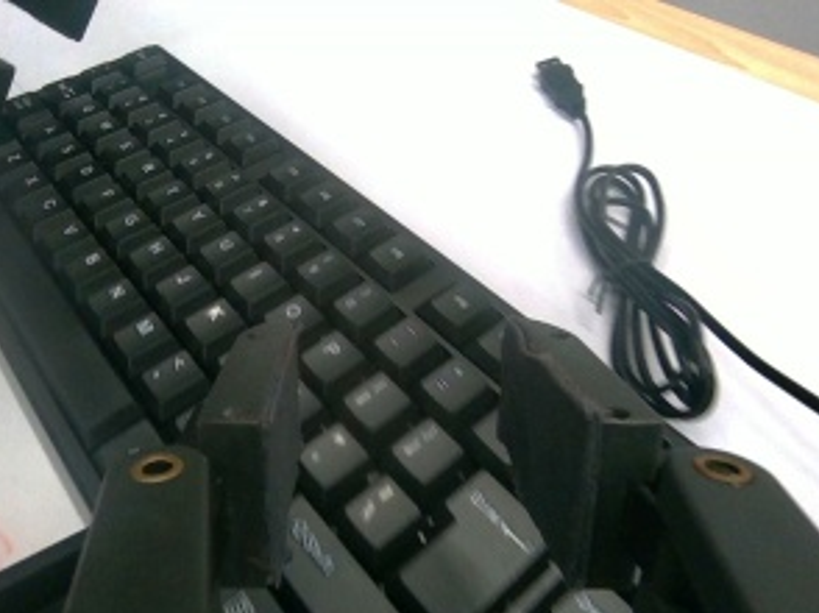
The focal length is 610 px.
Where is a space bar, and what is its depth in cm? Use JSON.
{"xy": [90, 397], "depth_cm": 16.6}
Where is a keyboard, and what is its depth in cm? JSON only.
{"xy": [146, 227], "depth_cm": 20.7}
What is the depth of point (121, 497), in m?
0.066
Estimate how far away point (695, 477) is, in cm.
6.7
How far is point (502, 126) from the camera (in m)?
0.280
